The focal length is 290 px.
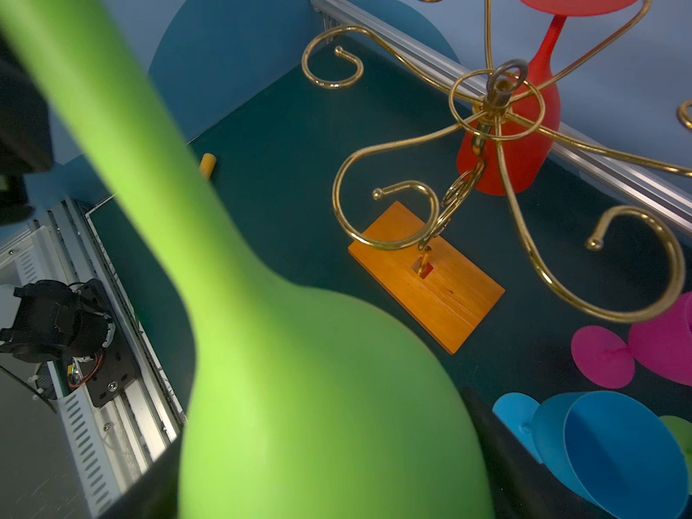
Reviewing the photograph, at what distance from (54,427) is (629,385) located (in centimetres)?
82.5

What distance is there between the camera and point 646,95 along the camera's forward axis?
400 mm

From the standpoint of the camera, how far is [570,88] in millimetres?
463

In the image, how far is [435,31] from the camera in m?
0.57

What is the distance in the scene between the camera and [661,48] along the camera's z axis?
362 mm

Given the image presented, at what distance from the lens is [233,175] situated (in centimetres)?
59.3

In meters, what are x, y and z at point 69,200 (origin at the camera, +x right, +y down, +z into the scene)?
(-0.595, -0.119, 0.596)

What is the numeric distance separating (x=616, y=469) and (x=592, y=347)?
178 millimetres

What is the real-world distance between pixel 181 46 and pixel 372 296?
0.60 m

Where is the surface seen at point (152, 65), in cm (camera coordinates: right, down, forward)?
(-38.7, -36.2, 54.7)

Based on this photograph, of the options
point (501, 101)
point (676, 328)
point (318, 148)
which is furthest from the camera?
point (318, 148)

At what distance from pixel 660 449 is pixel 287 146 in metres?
0.64

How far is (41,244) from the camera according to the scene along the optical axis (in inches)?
22.19

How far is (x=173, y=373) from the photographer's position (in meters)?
0.46

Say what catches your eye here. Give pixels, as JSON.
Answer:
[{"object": "red wine glass", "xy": [511, 147]}, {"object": "gold wire wine glass rack", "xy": [495, 108]}]

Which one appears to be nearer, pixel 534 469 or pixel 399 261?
pixel 534 469

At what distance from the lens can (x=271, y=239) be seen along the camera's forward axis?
20.88 inches

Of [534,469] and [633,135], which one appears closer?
[534,469]
